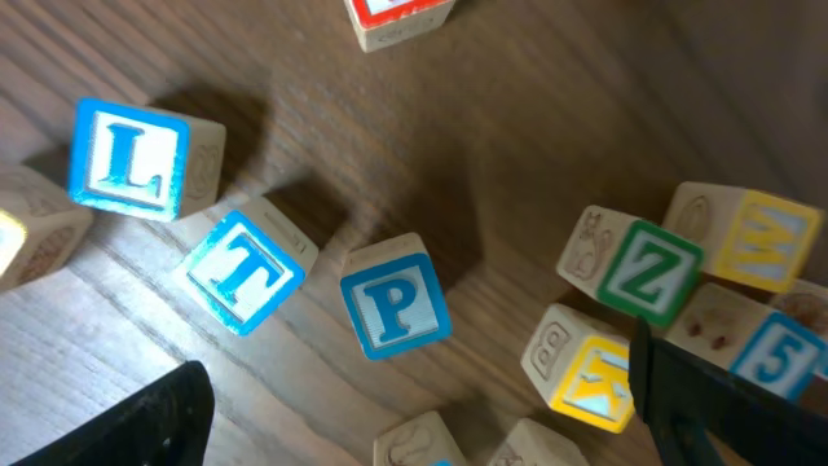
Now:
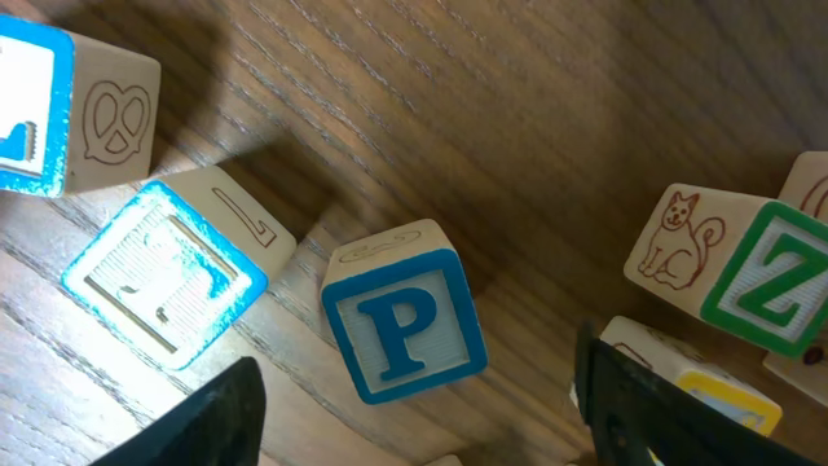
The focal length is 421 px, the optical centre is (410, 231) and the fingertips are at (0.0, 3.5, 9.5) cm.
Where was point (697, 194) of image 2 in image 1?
[599, 214]
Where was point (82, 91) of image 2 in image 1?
[190, 154]
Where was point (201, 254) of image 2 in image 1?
[261, 257]
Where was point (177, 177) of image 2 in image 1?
[246, 207]
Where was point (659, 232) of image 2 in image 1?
[577, 240]
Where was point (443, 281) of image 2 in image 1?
[419, 274]
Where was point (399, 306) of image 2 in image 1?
[391, 290]
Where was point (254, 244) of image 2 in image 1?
[293, 251]
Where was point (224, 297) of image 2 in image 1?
[275, 286]
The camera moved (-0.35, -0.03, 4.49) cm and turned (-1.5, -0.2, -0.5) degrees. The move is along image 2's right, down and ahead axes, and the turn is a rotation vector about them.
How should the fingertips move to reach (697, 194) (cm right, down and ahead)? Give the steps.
Match in image 1: (599, 214)
Lens distortion: small
With the camera's turn undone = (599, 214) rotated by (1.5, 0.2, 0.5) degrees = (601, 205)
Disparity in x = 601 - 697 = -96 px
Pixels from centre = 601 - 410 = 191 px
Depth = (focal length * move right - pixels from centre * move ahead) / disparity = (421 * (-0.35) - 191 * 4.49) / (-96) = (-147.35 - 857.59) / (-96) = -1004.94 / (-96) = 10.5 cm
Right of the camera = (x - centre x) * depth / focal length = (697 - 410) * 10.5 / 421 = 7.2 cm
Down from the camera = (y - centre y) * depth / focal length = (194 - 231) * 10.5 / 421 = -0.9 cm
Offset = (right, down, depth) - fingertips = (7.2, -0.9, 10.5) - (0.0, 3.5, 9.5) = (7.2, -4.4, 1.0) cm
Between the fingers? no
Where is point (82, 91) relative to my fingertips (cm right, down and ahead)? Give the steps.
Match in image 1: (190, 154)
Lens distortion: small
With the camera's turn undone = (190, 154) rotated by (1.5, 0.2, 0.5) degrees = (191, 141)
Disparity in x = 191 - 82 = 109 px
Pixels from centre = 191 - 410 = -219 px
Depth = (focal length * move right - pixels from centre * move ahead) / disparity = (421 * (-0.35) - (-219) * 4.49) / 109 = (-147.35 - (-983.31)) / 109 = 835.96 / 109 = 7.7 cm
Right of the camera = (x - centre x) * depth / focal length = (82 - 410) * 7.7 / 421 = -6.0 cm
Down from the camera = (y - centre y) * depth / focal length = (91 - 231) * 7.7 / 421 = -2.6 cm
Offset = (right, down, depth) - fingertips = (-6.0, -2.6, 7.7) - (0.0, 3.5, 9.5) = (-6.0, -6.1, -1.8) cm
Between the fingers? no
